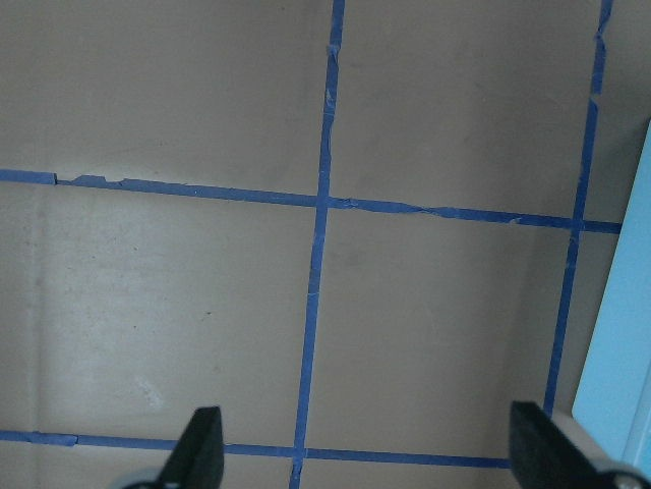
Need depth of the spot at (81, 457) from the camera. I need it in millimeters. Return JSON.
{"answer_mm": 443}
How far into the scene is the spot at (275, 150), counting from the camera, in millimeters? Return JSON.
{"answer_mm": 416}
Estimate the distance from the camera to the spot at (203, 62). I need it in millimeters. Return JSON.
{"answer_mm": 404}
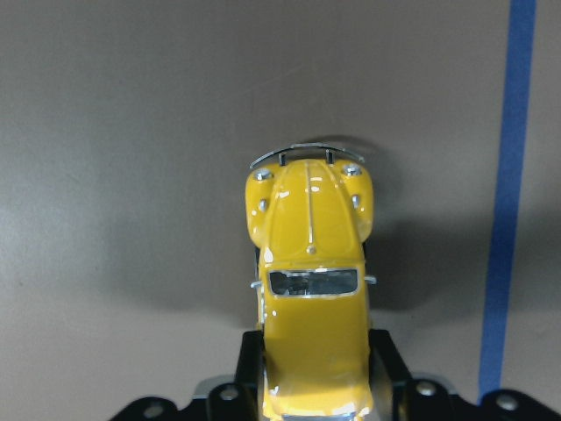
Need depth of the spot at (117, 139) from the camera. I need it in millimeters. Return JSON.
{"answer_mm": 171}
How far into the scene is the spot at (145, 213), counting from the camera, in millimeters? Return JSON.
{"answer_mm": 176}
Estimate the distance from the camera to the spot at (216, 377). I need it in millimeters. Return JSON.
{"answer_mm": 182}
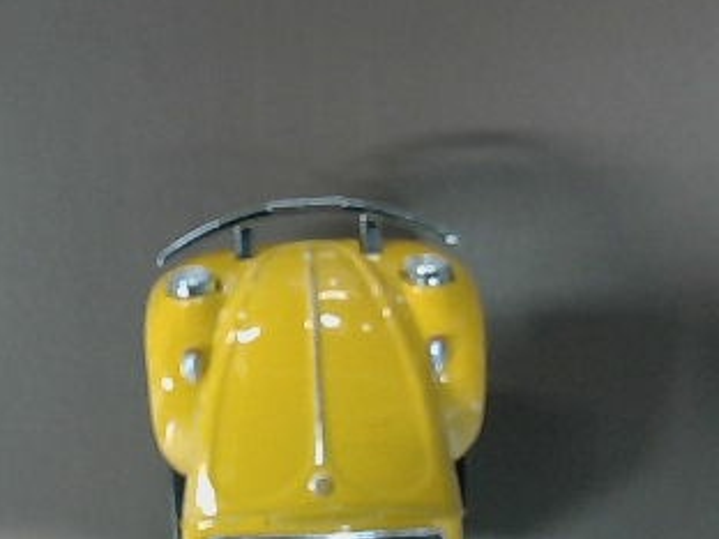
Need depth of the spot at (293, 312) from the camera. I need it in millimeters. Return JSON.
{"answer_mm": 144}
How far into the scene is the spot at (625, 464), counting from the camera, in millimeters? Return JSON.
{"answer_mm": 198}
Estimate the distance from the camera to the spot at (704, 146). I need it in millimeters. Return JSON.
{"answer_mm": 191}
